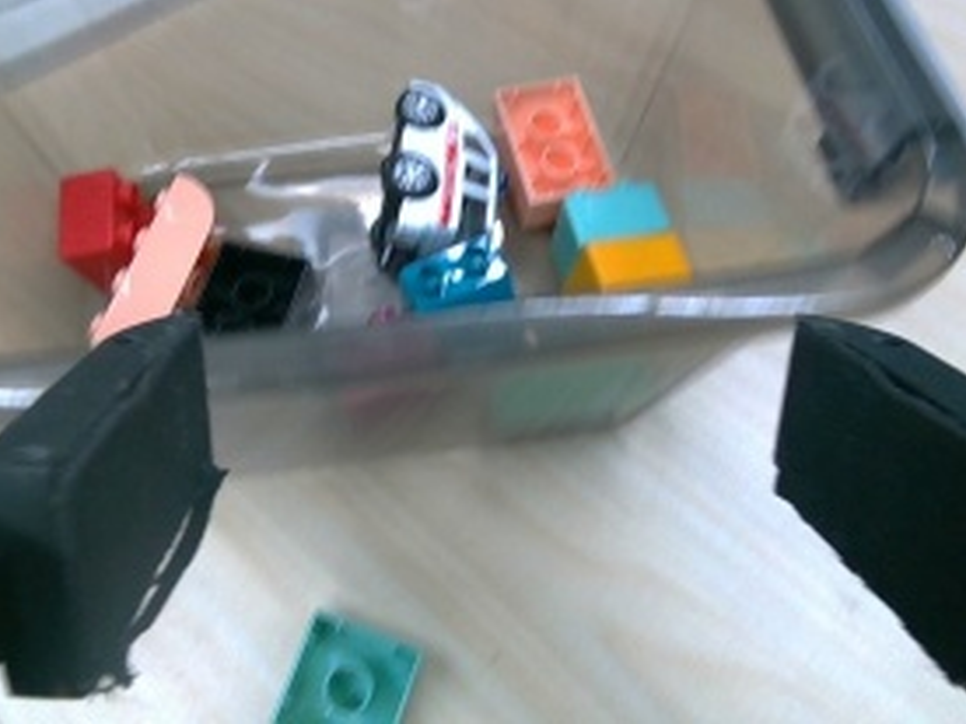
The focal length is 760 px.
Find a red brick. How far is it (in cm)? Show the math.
Pixel: (103, 218)
Endpoints: (68, 260), (122, 178)
Apparent size = √((122 - 68)² + (260 - 178)²) = 98 px
Real size ≈ 3.3 cm
Distance from the camera = focal length · real size / apparent size = 760 · 3.3 / 98 = 25.6 cm
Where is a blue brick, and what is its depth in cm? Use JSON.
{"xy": [456, 281], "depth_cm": 23.8}
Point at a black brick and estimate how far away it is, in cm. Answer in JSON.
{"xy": [257, 288], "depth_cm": 25.1}
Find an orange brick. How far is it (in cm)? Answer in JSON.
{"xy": [554, 145], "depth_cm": 27.5}
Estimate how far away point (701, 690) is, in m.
0.220
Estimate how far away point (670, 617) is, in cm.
22.9
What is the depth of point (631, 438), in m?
0.253
